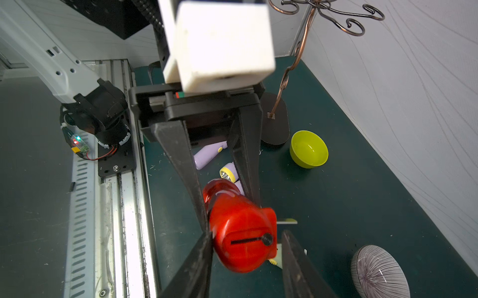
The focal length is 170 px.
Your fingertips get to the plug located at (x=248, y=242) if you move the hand 0.002 metres to the right, 0.002 metres down and 0.000 metres forward.
